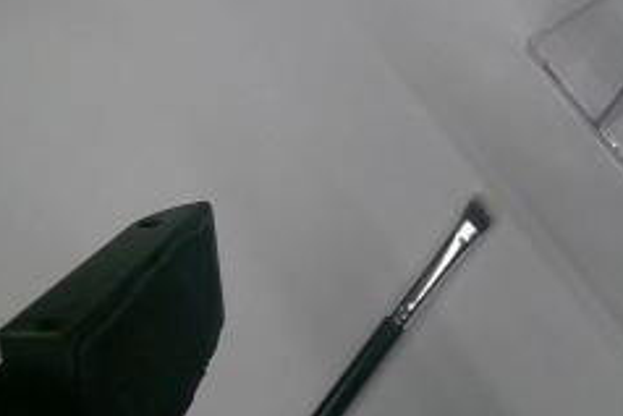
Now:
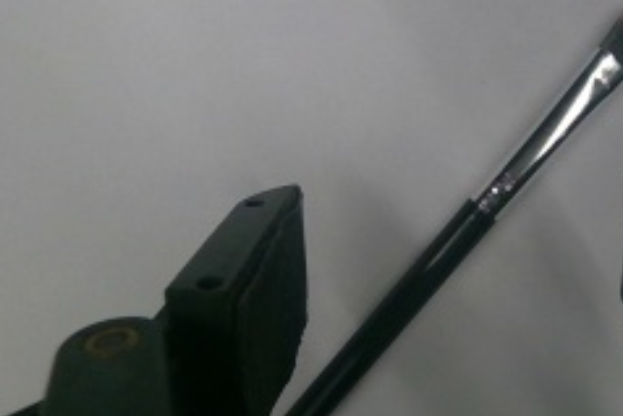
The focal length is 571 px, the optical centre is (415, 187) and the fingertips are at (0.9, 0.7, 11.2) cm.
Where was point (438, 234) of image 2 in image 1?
[365, 342]
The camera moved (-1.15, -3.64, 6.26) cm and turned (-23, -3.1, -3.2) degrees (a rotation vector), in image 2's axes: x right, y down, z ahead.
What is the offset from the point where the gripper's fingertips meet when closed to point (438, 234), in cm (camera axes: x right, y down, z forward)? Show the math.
In image 1: (365, 342)
Lens distortion: small
With the camera's turn undone = (365, 342) rotated by (23, 3.1, 3.2) degrees = (395, 107)
Shift in y = 107 - 234 = -127 px
Pixels from centre = 107 - 187 = -80 px
Depth = (focal length · move down - pixels from centre · move ahead) / shift = (571 · (-3.64) - (-80) · 6.26) / (-127) = (-2078.44 - (-500.8)) / (-127) = -1577.64 / (-127) = 12.4 cm
Right of the camera = (x - centre x) · depth / focal length = (438 - 415) · 12.4 / 571 = 0.5 cm
Down from the camera = (y - centre y) · depth / focal length = (234 - 187) · 12.4 / 571 = 1.0 cm
From the fingertips = (right, down, depth) - fingertips = (0.5, 1.0, 12.4) - (0.9, 0.7, 11.2) = (-0.4, 0.3, 1.2) cm
Is that point where the fingertips would close? maybe
